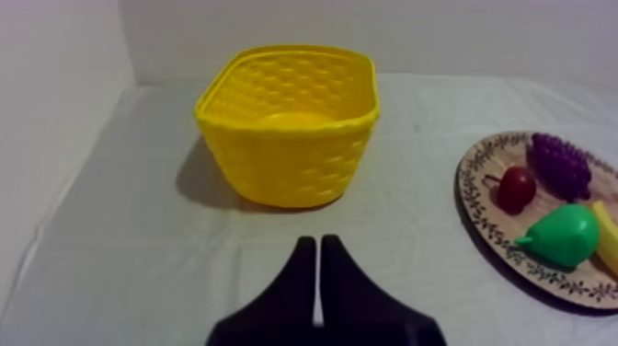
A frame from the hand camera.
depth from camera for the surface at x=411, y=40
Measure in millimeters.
638 millimeters
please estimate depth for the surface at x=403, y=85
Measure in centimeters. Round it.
64 centimeters
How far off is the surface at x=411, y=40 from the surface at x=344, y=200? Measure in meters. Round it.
0.40 meters
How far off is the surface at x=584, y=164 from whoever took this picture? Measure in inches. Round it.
14 inches
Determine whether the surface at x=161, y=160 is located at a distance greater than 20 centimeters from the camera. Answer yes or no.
yes
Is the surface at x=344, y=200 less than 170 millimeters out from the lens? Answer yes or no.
no
